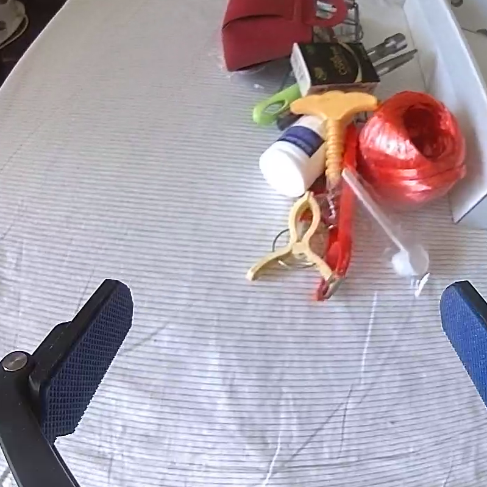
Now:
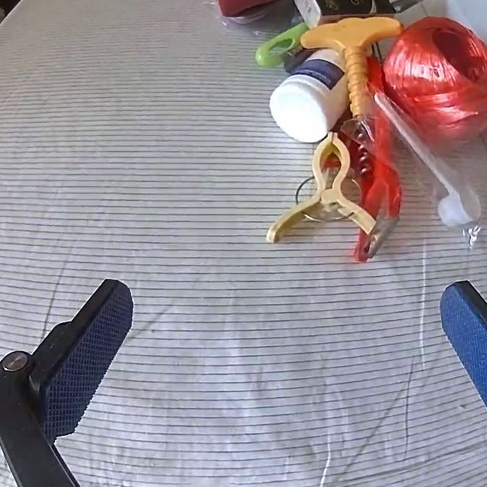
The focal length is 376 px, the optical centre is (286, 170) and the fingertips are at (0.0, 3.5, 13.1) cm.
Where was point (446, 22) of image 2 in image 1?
[420, 97]
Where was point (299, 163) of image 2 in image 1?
[280, 213]
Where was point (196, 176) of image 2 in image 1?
[195, 219]
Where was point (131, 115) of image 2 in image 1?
[144, 159]
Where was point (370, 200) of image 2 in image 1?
[331, 253]
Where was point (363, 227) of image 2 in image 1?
[323, 274]
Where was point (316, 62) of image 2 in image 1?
[301, 129]
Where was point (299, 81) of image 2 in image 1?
[283, 148]
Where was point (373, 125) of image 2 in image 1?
[339, 195]
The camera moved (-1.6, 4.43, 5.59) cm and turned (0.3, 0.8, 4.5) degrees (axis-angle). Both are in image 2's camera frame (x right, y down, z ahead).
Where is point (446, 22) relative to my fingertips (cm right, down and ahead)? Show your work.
Same point in image 1: (420, 97)
Lens distortion: too large to triangulate
Estimated depth ≈ 25.8 cm
Right of the camera ≈ 12.4 cm
Down from the camera ≈ -11.6 cm
From the fingertips = (right, down, depth) - fingertips = (12.4, -11.6, 25.8) - (0.0, 3.5, 13.1) = (12.4, -15.1, 12.7) cm
Between the fingers? no
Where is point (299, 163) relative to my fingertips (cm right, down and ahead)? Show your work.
Same point in image 1: (280, 213)
Lens distortion: small
Corrected for the turn = (280, 213) rotated by (-0.3, -0.8, -4.5) degrees = (278, 216)
Shift in y = 216 - 163 = 53 px
Pixels from centre = 216 - 170 = 46 px
Depth = (focal length · move down - pixels from centre · move ahead) / shift = (376 · 4.43 - 46 · 5.59) / 53 = (1665.68 - 257.14) / 53 = 1408.54 / 53 = 26.6 cm
Right of the camera = (x - centre x) · depth / focal length = (299 - 286) · 26.6 / 376 = 0.9 cm
Down from the camera = (y - centre y) · depth / focal length = (163 - 170) · 26.6 / 376 = -0.5 cm
From the fingertips = (right, down, depth) - fingertips = (0.9, -0.5, 26.6) - (0.0, 3.5, 13.1) = (0.9, -4.0, 13.5) cm
Between the fingers? no
